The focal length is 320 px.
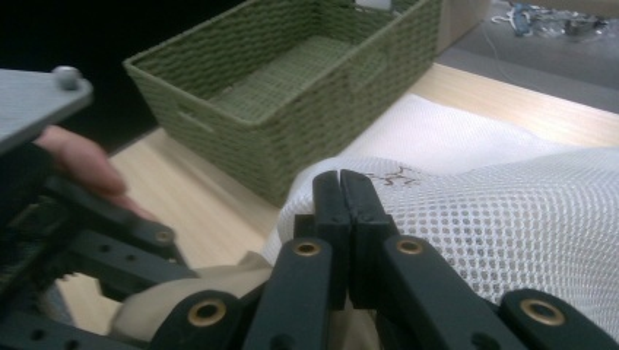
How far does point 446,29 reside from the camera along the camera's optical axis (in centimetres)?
166.3

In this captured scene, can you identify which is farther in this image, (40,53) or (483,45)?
(483,45)

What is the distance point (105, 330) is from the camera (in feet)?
0.956

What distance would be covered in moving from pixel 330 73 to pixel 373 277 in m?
0.283

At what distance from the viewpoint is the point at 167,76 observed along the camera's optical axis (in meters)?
0.447

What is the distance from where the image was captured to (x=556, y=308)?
5.4cm

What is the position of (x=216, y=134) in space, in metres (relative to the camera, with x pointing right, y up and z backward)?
(-0.102, 0.044, -0.351)

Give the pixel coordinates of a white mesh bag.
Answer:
(510,212)

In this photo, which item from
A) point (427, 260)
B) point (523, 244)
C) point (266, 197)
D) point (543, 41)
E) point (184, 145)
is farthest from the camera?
point (543, 41)

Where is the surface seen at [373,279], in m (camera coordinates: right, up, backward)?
(0.016, -0.026, -0.079)

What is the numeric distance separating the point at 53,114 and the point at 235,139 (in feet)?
0.800

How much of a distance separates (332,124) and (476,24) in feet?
6.492

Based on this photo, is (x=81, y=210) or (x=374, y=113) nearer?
(x=81, y=210)

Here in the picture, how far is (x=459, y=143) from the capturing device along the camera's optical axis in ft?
1.281

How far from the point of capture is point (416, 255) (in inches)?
2.66

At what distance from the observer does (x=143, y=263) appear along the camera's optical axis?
13.0 centimetres

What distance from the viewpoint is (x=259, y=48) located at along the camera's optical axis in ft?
1.803

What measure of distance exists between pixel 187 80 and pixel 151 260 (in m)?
0.401
